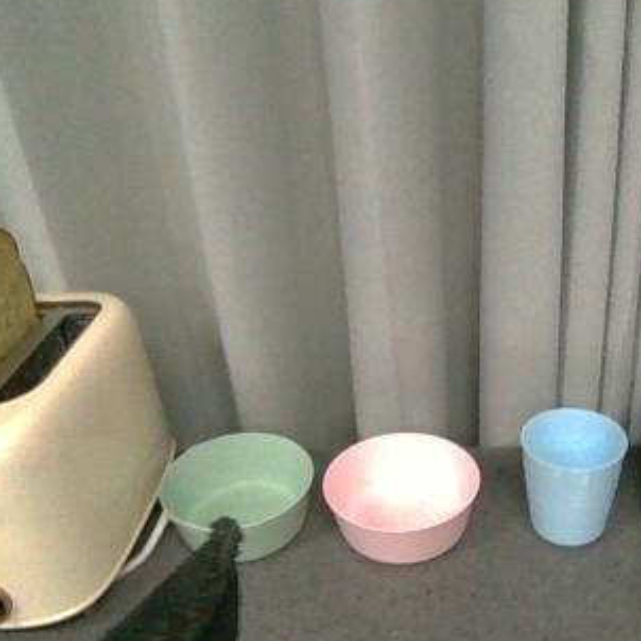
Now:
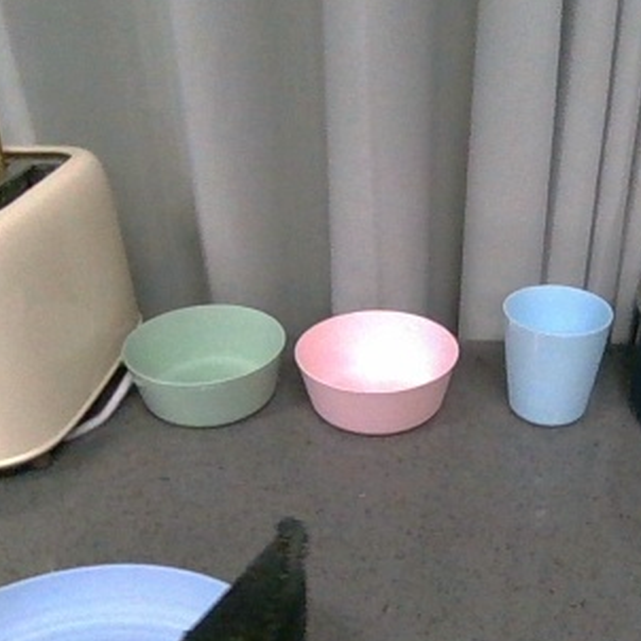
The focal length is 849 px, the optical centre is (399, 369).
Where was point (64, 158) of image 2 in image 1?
[95, 307]
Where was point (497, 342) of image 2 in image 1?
[517, 457]
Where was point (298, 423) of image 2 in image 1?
[329, 553]
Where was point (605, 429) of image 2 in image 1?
[625, 546]
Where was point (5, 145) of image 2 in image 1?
[38, 295]
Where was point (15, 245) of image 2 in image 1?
[56, 415]
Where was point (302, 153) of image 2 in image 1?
[320, 283]
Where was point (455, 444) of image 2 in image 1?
[480, 571]
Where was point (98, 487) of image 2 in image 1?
hidden
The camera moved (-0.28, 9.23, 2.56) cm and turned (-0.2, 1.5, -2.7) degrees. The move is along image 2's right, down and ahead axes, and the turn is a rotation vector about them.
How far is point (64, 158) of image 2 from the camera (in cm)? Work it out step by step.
Same point in image 1: (95, 307)
Lens distortion: small
Corrected for the turn = (95, 307) rotated by (0.2, -1.5, 2.7) degrees = (73, 288)
Shift in y = 288 - 158 = 130 px
Pixels from centre = 288 - 369 = -81 px
Depth = (focal length * move down - pixels from centre * move ahead) / shift = (849 * 9.23 - (-81) * 2.56) / 130 = (7836.27 - (-207.36)) / 130 = 8043.63 / 130 = 61.9 cm
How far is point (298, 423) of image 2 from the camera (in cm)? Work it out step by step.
Same point in image 1: (329, 553)
Lens distortion: small
Corrected for the turn = (329, 553) rotated by (0.2, -1.5, 2.7) degrees = (298, 546)
Shift in y = 546 - 423 = 123 px
Pixels from centre = 546 - 369 = 177 px
Depth = (focal length * move down - pixels from centre * move ahead) / shift = (849 * 9.23 - 177 * 2.56) / 123 = (7836.27 - 453.12) / 123 = 7383.15 / 123 = 60.0 cm
